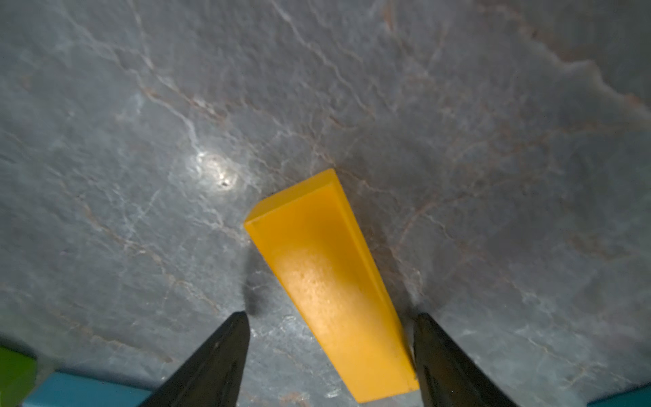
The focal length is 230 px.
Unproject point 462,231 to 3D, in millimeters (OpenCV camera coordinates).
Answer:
(48, 12, 81)

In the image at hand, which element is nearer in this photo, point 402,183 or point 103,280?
point 402,183

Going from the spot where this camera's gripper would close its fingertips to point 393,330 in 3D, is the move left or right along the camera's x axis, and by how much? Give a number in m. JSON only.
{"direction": "right", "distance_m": 0.023}

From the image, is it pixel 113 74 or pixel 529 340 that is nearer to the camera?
pixel 113 74

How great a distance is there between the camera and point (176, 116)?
0.07 metres

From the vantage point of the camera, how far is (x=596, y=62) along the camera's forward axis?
0.06 meters

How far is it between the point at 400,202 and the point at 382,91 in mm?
34

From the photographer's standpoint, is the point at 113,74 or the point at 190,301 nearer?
the point at 113,74

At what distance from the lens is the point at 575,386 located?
0.11 metres

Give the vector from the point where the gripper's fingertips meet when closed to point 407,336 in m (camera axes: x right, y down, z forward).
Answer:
(0.036, 0.008, 0.007)

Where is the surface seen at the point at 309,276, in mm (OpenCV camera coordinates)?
(-6, 24, 73)

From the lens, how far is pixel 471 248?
0.08m

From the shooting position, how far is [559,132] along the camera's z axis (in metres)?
0.07

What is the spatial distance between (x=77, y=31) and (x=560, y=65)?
0.13 meters

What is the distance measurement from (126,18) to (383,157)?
0.263ft

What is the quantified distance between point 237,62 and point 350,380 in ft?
0.37

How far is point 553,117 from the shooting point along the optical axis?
2.59 inches

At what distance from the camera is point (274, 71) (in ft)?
0.21

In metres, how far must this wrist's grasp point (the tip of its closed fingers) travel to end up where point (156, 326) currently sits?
0.08

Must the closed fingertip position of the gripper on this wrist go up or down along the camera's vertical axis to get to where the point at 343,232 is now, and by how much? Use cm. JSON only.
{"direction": "up", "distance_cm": 4.1}

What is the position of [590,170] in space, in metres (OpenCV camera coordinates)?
(0.082, -0.008, 0.071)

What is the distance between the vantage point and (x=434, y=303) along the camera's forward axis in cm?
9.4

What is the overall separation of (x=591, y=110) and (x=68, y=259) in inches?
7.52

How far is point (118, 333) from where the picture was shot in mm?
110

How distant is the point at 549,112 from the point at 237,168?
96 mm
